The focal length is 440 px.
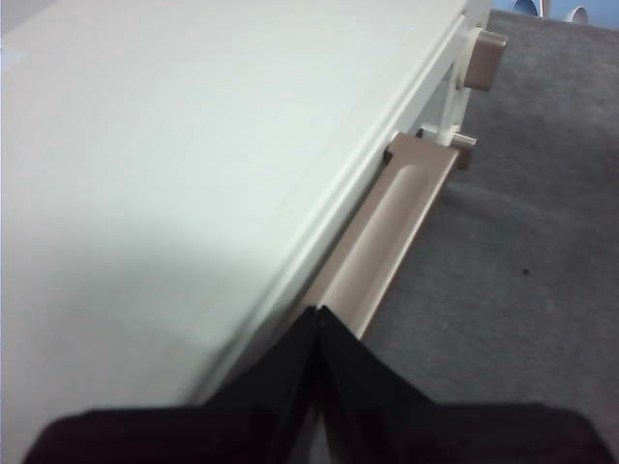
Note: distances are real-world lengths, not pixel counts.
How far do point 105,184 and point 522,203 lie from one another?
13.31 inches

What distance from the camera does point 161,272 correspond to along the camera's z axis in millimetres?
133

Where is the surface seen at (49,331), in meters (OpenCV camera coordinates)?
(-0.076, 0.028, 0.125)

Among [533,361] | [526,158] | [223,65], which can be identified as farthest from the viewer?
[526,158]

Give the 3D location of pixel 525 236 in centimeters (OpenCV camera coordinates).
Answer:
(17.1, 0.3, 36.2)

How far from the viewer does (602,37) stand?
0.500m

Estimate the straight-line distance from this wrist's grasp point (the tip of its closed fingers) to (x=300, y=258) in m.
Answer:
0.026

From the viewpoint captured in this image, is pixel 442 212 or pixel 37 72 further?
pixel 442 212

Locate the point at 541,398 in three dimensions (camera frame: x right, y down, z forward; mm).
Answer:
(148, 110, 292)

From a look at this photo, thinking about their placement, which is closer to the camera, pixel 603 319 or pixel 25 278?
pixel 25 278

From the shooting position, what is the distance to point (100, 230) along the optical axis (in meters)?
0.143

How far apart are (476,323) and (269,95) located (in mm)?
236

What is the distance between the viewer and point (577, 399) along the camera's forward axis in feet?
0.952

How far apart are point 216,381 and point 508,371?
0.251 metres

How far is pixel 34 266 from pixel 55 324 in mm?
24

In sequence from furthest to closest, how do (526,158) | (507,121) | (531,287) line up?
1. (507,121)
2. (526,158)
3. (531,287)

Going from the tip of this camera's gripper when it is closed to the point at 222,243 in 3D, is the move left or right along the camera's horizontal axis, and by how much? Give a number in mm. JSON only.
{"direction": "left", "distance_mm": 30}

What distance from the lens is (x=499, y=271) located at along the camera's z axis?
346 mm

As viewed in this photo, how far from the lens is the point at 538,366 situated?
30.4cm

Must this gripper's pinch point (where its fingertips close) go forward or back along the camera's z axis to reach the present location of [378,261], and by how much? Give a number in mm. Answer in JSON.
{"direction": "forward", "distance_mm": 20}

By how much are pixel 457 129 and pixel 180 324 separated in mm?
251

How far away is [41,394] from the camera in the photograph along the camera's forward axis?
115mm

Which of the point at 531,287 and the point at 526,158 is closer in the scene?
the point at 531,287

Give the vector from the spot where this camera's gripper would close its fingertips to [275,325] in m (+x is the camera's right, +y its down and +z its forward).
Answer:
(-0.014, -0.002, 0.008)

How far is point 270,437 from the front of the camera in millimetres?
68

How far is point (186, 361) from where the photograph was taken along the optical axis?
0.117m

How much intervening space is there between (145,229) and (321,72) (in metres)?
0.094
